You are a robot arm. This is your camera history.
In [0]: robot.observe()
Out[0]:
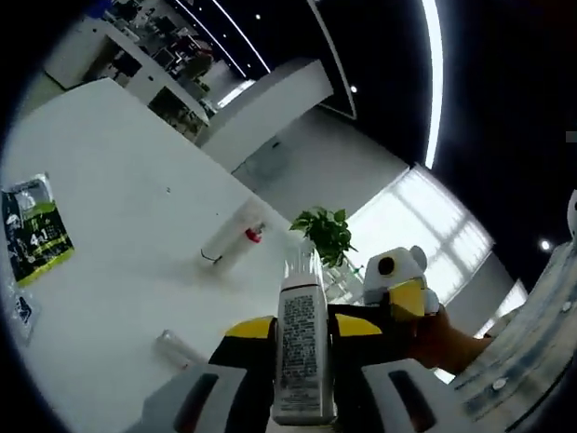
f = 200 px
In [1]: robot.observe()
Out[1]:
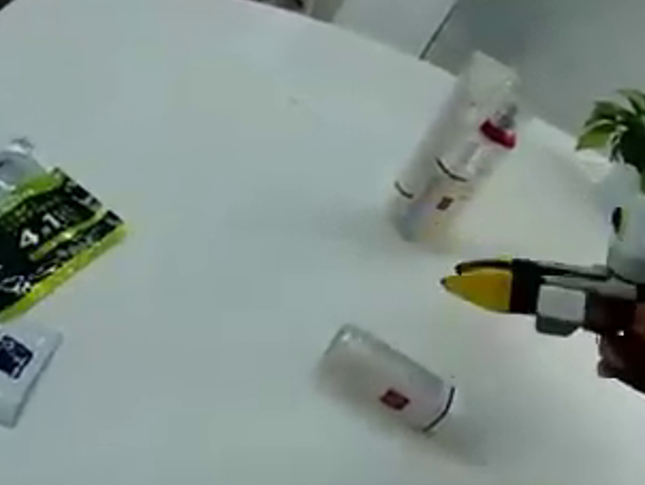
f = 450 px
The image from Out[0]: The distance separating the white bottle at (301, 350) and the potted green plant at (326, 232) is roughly 1.0 m.
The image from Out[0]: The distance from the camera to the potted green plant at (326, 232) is 1.0 m.
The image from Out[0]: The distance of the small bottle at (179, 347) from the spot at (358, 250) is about 2.5 m.
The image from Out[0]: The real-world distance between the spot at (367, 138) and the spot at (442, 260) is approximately 2.2 m.
